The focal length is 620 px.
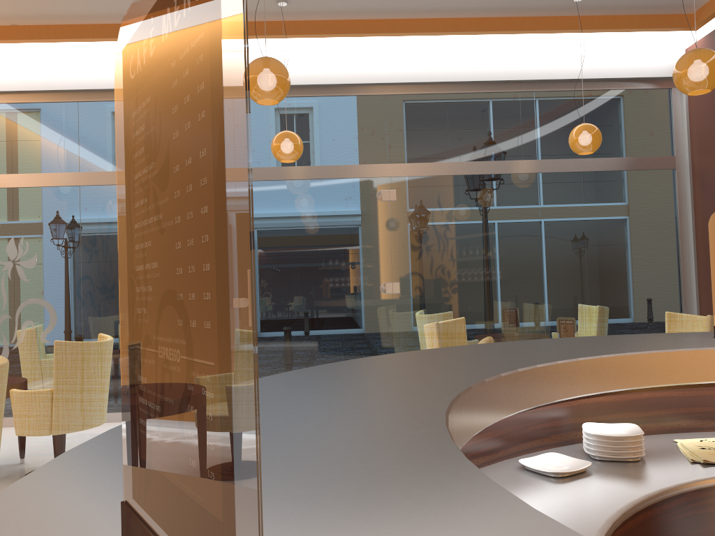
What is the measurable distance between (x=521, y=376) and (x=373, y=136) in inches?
217

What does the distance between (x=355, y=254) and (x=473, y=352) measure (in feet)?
15.9

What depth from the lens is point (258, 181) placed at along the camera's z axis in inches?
261

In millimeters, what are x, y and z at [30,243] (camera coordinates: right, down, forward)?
(-3437, -260, 6506)

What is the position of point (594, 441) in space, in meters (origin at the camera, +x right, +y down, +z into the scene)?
(0.63, 0.46, 1.65)

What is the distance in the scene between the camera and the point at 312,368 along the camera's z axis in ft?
5.20

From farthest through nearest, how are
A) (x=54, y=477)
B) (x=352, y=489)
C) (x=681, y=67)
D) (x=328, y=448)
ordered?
(x=681, y=67) > (x=328, y=448) > (x=54, y=477) > (x=352, y=489)

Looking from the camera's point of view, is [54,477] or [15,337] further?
[15,337]

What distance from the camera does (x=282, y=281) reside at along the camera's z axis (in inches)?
260

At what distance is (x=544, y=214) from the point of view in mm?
6751

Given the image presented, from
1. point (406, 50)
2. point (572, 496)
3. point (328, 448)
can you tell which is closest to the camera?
point (328, 448)

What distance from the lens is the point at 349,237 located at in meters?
6.65

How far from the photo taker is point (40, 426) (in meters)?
4.34

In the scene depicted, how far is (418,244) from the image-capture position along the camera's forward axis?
6.68 metres

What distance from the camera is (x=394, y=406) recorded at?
1041 mm

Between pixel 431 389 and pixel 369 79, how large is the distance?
5884 millimetres

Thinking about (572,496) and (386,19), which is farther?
(386,19)

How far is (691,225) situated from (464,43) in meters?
3.15

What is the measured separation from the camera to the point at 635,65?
6762 mm

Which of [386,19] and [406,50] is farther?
[406,50]

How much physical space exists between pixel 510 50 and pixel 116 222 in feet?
15.1

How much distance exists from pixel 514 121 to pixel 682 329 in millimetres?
2858

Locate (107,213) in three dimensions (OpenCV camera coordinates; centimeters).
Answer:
(-265, -57, 655)
